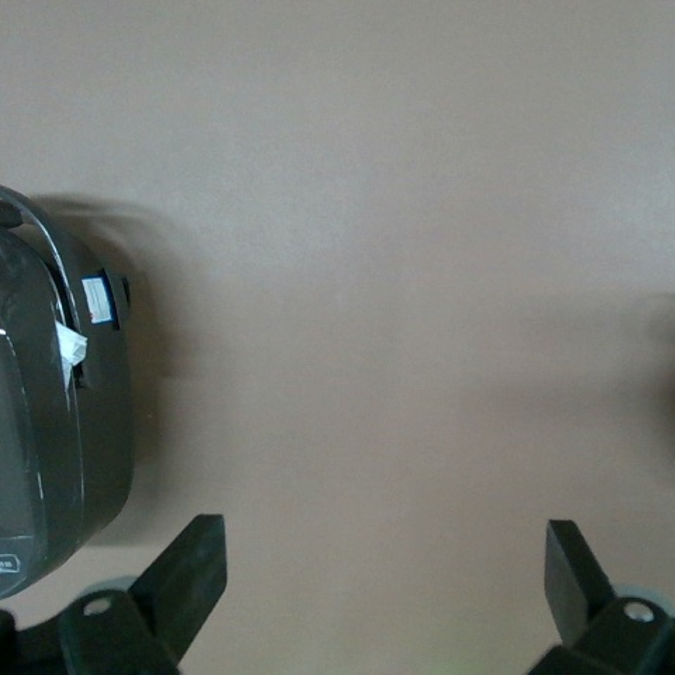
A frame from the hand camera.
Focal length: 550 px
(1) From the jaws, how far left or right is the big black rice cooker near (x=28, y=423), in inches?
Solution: Maybe 12.7 in to the left.
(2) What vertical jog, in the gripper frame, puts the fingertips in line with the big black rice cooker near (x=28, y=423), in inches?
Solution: It's 1.3 in down.
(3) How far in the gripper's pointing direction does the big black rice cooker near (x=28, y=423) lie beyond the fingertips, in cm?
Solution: Looks like 29.2 cm.
